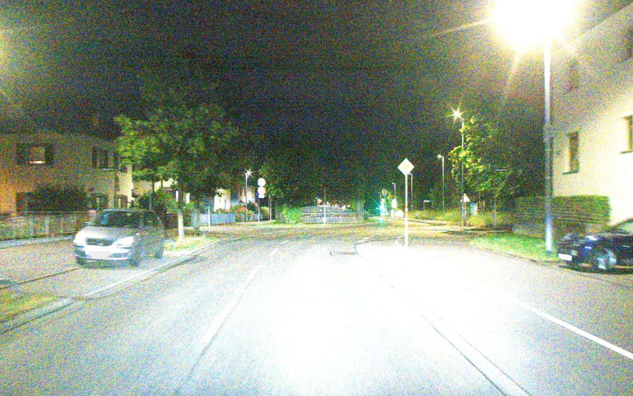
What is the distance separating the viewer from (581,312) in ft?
27.1

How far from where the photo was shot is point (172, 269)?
1508 cm

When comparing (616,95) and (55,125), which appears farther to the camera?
(55,125)

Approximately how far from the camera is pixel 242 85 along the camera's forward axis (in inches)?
1282

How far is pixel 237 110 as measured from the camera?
32927 mm

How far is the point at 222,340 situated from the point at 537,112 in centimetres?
3933

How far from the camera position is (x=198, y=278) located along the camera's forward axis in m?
12.9

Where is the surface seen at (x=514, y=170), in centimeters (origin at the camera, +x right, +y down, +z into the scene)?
(1487, -193, 4607)

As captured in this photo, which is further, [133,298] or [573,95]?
[573,95]

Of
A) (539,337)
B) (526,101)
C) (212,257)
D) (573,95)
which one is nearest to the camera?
(539,337)

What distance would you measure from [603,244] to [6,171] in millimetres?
36104

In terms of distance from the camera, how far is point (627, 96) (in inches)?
758

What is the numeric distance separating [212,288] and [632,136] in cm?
1489

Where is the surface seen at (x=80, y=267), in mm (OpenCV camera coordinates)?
(-5944, 1671, 15461)

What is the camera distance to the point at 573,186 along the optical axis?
76.1ft

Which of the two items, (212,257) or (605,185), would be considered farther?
(605,185)

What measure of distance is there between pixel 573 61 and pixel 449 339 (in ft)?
65.0

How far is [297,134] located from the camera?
172ft

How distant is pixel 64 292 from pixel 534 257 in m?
10.9

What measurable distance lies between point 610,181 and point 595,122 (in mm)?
2258

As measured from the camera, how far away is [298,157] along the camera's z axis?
5136 cm

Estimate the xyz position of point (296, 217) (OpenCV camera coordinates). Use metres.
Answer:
(-1.67, 1.59, 52.48)

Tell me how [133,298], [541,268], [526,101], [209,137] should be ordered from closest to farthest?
[133,298], [541,268], [209,137], [526,101]
